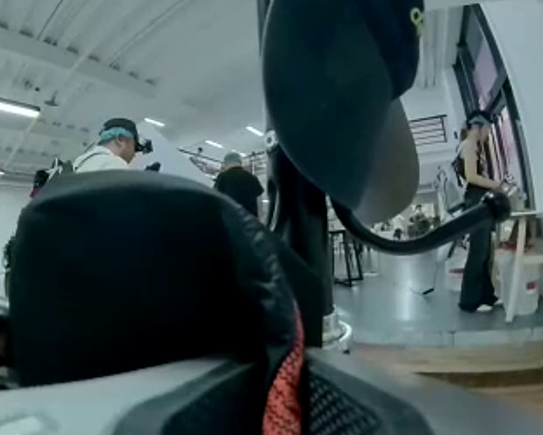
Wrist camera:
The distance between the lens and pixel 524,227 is 4 ft.
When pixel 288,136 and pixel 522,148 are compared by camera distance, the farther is pixel 522,148.
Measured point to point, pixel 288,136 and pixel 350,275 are 11 ft apart.
